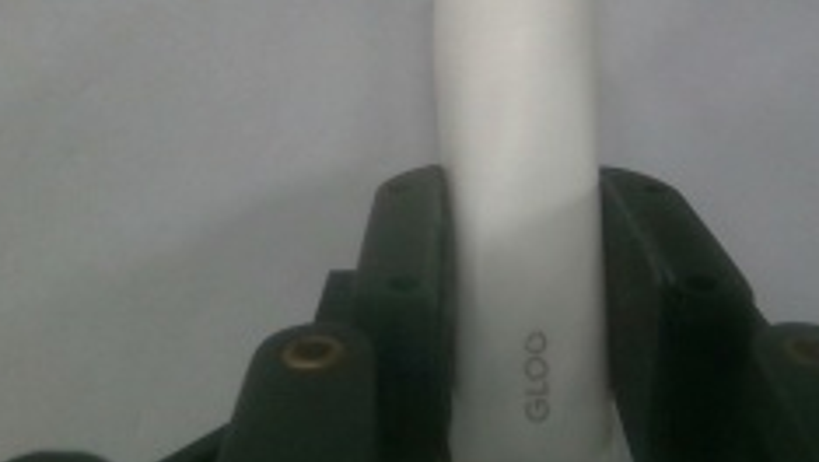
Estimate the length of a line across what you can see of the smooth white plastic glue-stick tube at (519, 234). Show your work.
True size ≈ 1.6 cm
Opposite edges: (455, 235), (598, 233)
Size in pixels = √((598 - 455)² + (235 - 233)²) = 143 px
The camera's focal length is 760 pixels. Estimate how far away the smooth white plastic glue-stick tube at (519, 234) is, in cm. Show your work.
Depth = focal length · true size / size in pixels = 760 · 1.6 / 143 = 8.5 cm
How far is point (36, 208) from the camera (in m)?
0.10
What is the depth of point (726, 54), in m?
0.14
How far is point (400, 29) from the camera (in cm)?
12.6
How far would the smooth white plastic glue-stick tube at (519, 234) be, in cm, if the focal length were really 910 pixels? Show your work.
Depth = focal length · true size / size in pixels = 910 · 1.6 / 143 = 10.2 cm
